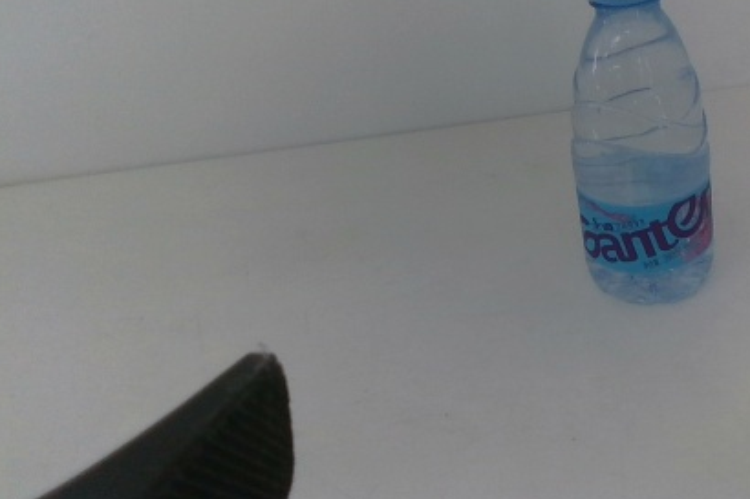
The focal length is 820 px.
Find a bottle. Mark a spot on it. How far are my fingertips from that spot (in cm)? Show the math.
Where the fingertips would meet: pixel (536, 422), depth ~ 11.9 cm
Bottle: pixel (637, 114), depth ~ 36.6 cm
Ahead = object depth - fingertip depth = 36.6 - 11.9 = 24.7 cm
Right of the fingertips ~ 6.0 cm
Down from the fingertips ~ -7.0 cm
Distance = sqrt(ahead**2 + right**2 + down**2) = sqrt(24.7**2 + 6.0**2 + (-7.0)**2) = 26.4 cm
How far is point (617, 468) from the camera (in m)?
0.325
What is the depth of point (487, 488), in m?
0.327
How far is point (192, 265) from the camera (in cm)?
51.7
